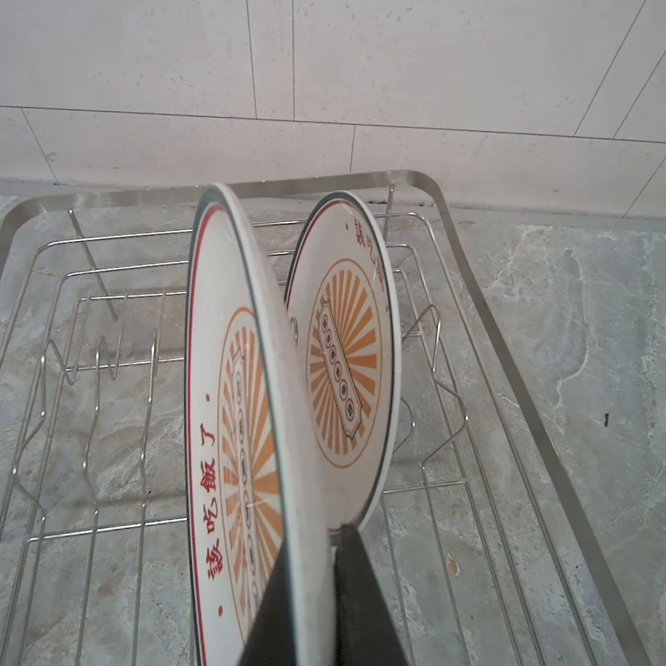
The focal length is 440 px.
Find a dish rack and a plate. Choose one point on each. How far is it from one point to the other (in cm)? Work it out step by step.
Dish rack: pixel (53, 579), depth ≈ 28.1 cm
Plate: pixel (340, 290), depth ≈ 26.2 cm
Difference in the image plane ≈ 24.7 cm
Depth difference = 28.1 − 26.2 = 1.9 cm
Straight-line distance = √(difference in the image plane² + depth difference²) = √(24.7² + 1.9²) = 24.8 cm
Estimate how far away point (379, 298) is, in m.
0.215
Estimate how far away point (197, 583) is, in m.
0.197
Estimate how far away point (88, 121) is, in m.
0.452
